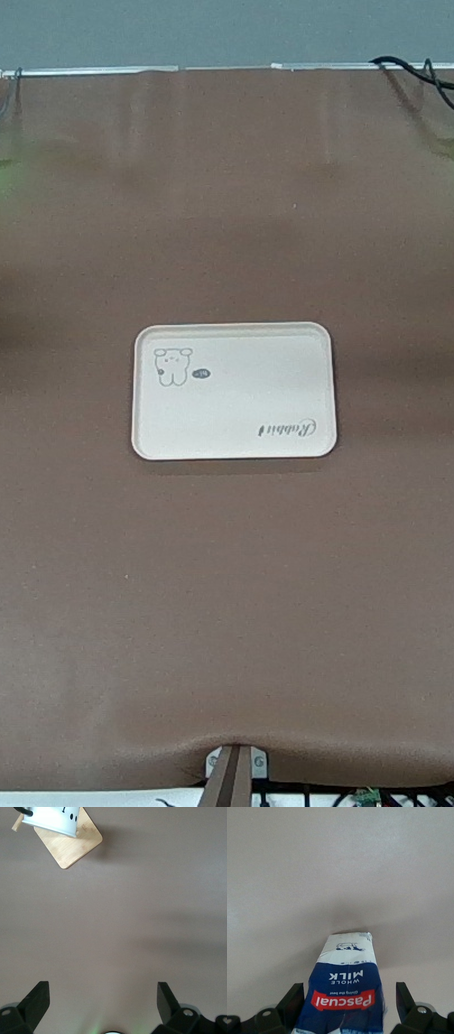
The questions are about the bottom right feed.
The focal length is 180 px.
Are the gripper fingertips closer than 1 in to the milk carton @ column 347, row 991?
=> yes
